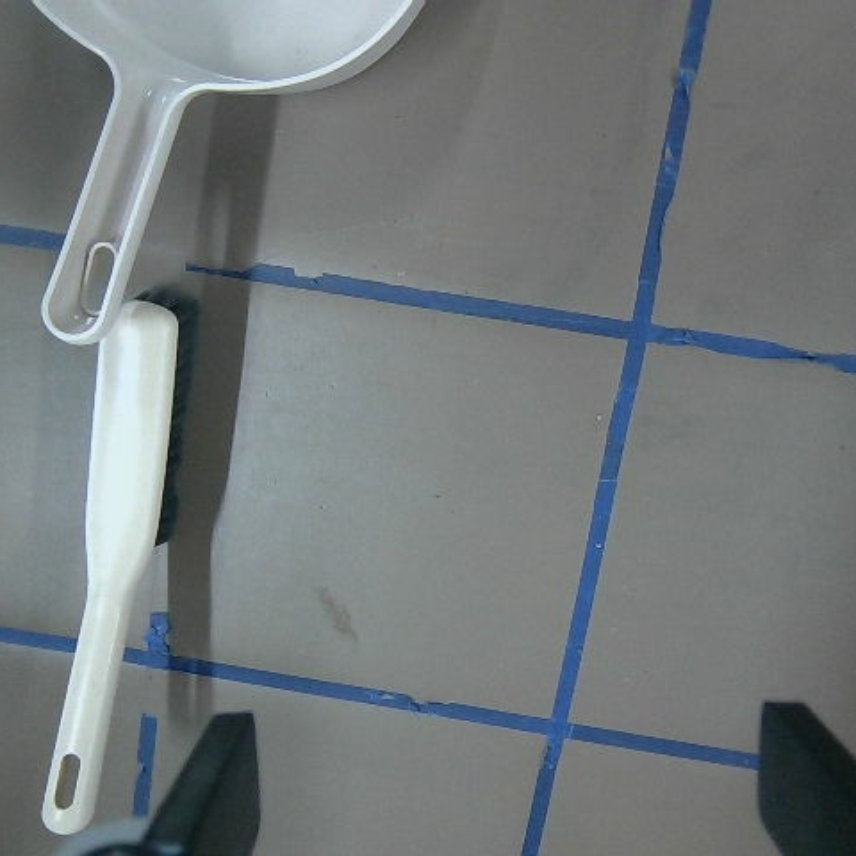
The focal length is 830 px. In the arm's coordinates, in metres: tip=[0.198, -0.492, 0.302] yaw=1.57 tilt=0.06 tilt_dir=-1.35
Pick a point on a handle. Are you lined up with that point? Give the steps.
Handle: at (82, 302)
Going straight down, the gripper lands at: (494, 462)
Gap right in the picture ≈ -0.187 m
Gap up in the picture ≈ 0.092 m
Picture right, in the arm's axes = (cos(yaw), sin(yaw)) = (cos(1.57), sin(1.57)) = (0.001, 1.000)
Picture up, in the arm's axes = (-sin(yaw), cos(yaw)) = (-1.000, 0.001)
Move = gap right × picture right + gap up × picture up = -0.187 × (0.001, 1.000) + 0.092 × (-1.000, 0.001) = (-0.092, -0.187) m
Goal = tip + move = (0.198, -0.492) + (-0.092, -0.187) = (0.106, -0.679) m
Length of the move = √((-0.092)² + (-0.187)²) = 0.208 m
Lined up (within 0.02 m)? 0.208 ≥ 0.02, so no
